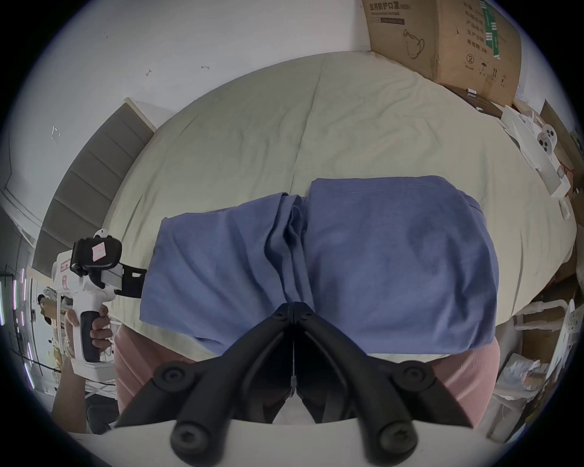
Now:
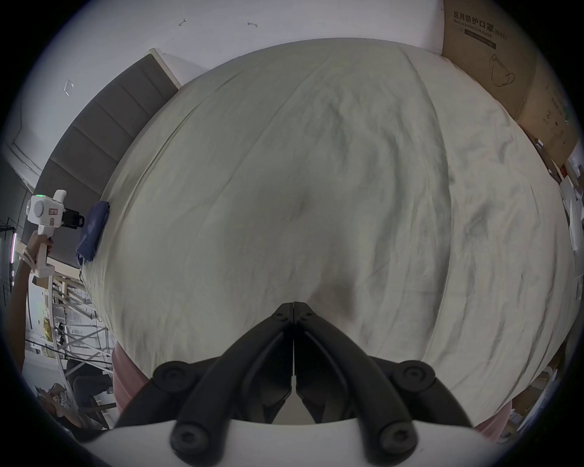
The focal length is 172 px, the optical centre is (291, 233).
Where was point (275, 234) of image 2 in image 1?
[201, 209]
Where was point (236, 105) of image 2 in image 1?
[190, 145]
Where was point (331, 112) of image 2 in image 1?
[239, 136]
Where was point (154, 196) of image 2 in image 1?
[144, 212]
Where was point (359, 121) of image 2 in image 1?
[252, 136]
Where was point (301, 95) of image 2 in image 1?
[226, 129]
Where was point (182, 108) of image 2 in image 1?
[158, 150]
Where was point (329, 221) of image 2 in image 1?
[224, 195]
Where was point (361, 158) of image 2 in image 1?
[246, 159]
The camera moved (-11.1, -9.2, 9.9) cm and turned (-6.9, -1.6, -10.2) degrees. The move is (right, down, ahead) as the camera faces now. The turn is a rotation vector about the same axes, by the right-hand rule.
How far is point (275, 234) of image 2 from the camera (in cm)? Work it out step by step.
In image 1: (201, 209)
Lens distortion: too large to triangulate
Estimated depth ≈ 14.5 cm
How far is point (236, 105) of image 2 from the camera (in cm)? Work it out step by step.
In image 1: (190, 145)
Lens distortion: too large to triangulate
Estimated depth ≈ 25.5 cm
